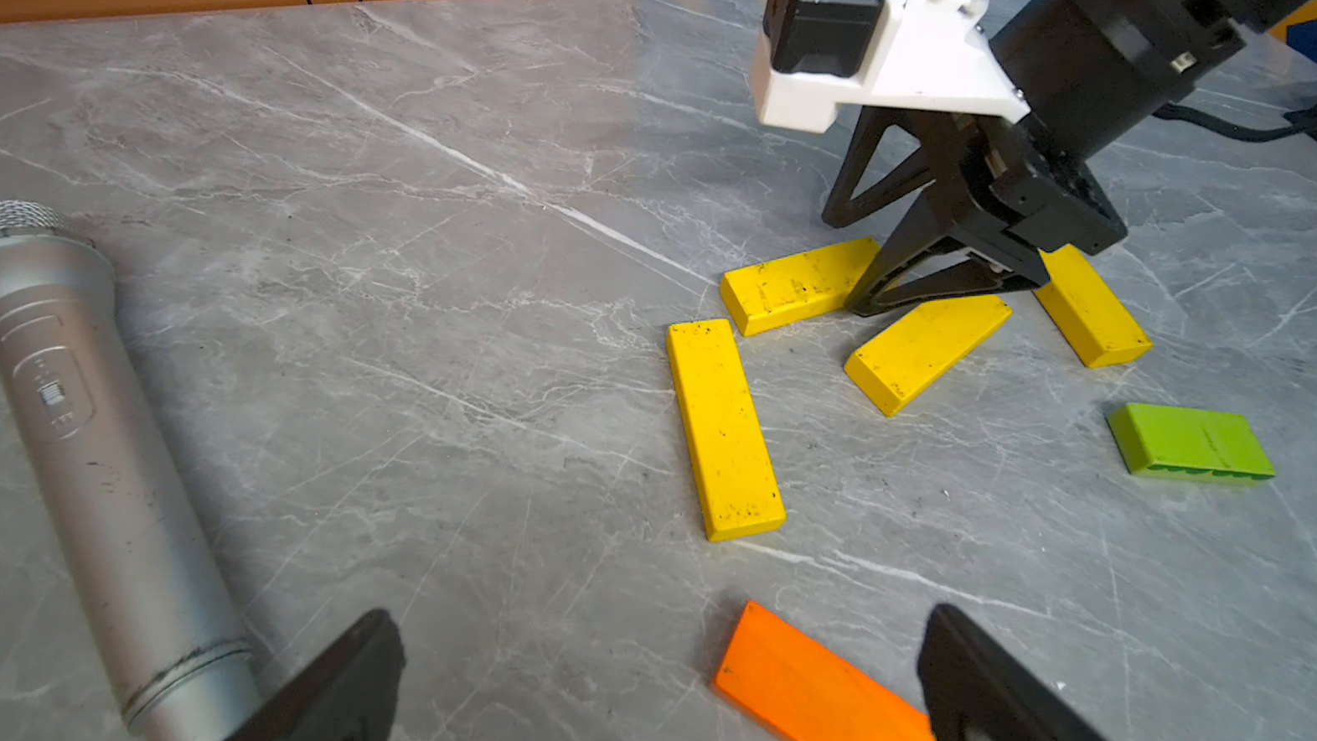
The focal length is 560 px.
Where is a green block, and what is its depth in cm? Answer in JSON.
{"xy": [1181, 443], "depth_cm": 25.4}
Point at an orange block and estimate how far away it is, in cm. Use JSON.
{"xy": [802, 691], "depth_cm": 18.6}
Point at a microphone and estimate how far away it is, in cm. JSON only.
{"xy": [25, 279], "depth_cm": 21.6}
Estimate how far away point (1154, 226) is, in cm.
36.0
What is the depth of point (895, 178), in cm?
27.8
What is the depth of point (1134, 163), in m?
0.398
